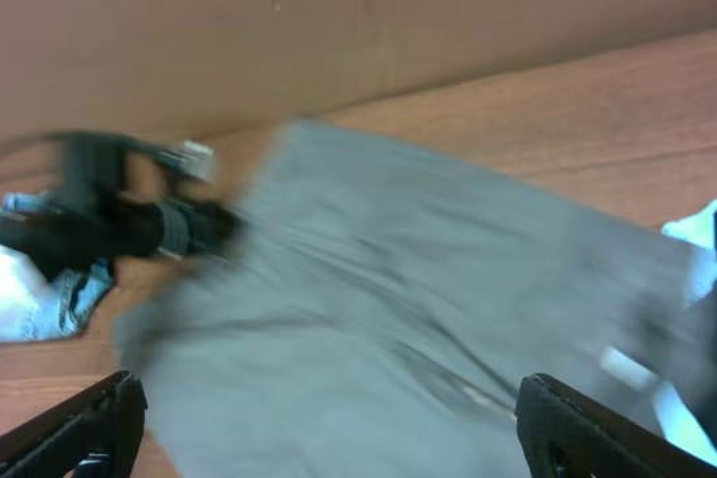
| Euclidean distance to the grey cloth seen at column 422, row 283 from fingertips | 17 inches |
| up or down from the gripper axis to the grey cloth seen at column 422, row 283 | down |
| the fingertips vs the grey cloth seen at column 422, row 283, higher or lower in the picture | lower |
